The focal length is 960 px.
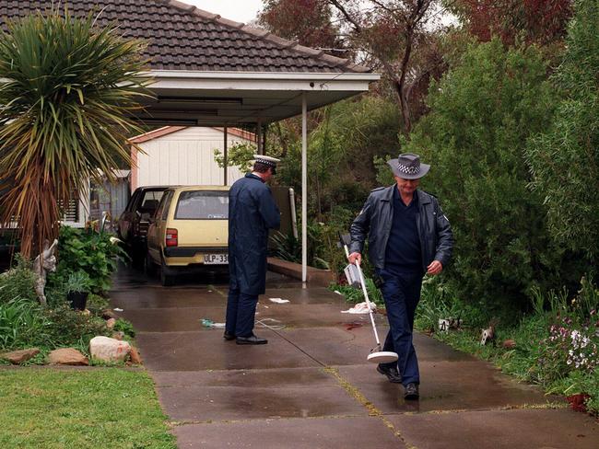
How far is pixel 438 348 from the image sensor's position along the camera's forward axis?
927 cm

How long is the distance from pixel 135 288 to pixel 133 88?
4.12 m

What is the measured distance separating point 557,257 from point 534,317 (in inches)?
25.7

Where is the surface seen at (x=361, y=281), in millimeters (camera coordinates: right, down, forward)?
(515, 469, 7934)

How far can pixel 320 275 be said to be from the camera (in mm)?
14773

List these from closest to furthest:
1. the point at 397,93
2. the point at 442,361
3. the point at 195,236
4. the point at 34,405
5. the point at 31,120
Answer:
1. the point at 34,405
2. the point at 442,361
3. the point at 31,120
4. the point at 195,236
5. the point at 397,93

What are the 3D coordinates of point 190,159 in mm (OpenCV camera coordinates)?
(-4163, -2477, 36562)

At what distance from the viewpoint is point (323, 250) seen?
15852mm

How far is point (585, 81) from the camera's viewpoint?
7016 mm

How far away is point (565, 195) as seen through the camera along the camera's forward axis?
23.4 ft

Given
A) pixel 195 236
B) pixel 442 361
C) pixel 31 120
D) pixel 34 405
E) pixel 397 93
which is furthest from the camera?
pixel 397 93

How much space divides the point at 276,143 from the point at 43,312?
710 inches

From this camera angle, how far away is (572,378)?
7.22m

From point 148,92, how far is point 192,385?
6573mm

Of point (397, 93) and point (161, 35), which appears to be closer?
point (161, 35)

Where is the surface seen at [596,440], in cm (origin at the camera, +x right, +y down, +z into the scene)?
(190, 138, 612)

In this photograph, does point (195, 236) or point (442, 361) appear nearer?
point (442, 361)

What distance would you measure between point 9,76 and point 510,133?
17.2 feet

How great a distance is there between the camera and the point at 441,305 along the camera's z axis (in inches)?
417

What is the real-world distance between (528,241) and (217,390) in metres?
3.26

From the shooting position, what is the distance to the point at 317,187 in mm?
19547

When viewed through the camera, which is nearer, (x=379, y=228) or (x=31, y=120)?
(x=379, y=228)

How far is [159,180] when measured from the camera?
119 feet
